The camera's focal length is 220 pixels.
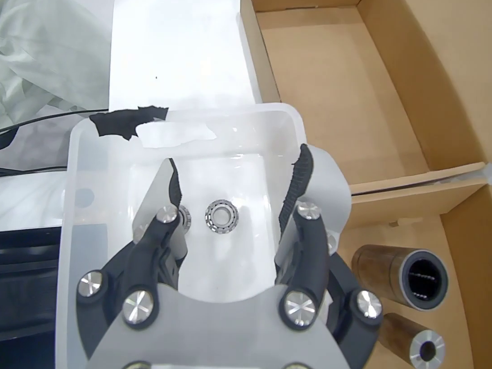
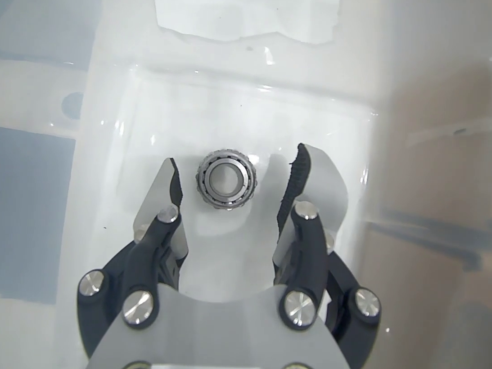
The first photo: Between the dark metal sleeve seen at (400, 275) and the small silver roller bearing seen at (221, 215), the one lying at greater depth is the small silver roller bearing.
